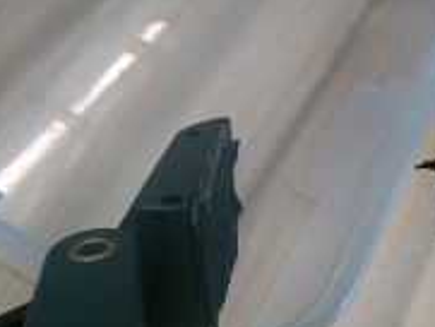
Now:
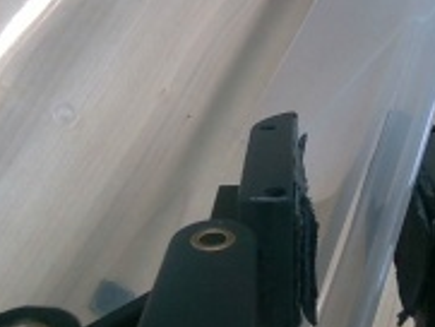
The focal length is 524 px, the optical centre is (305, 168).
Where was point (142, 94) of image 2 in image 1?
hidden
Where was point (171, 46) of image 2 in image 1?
[245, 121]
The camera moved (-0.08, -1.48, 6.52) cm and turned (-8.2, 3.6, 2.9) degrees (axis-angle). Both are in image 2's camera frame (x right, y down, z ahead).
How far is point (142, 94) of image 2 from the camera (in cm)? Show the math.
In image 1: hidden, so can't triangulate
Depth ≈ 17.4 cm
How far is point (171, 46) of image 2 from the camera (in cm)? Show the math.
In image 1: (245, 121)
Lens distortion: small
Without the rotation = (245, 121) rotated by (8.2, -3.6, -2.9) degrees = (205, 47)
Shift in x = 205 − 171 = 34 px
Pixels from centre = 205 − 305 = -100 px
Depth = (focal length × move right − pixels from centre × move ahead) ÷ shift = (524 × (-0.08) − (-100) × 6.52) ÷ 34 = (-41.92 − (-652)) ÷ 34 = 610.08 ÷ 34 = 17.9 cm
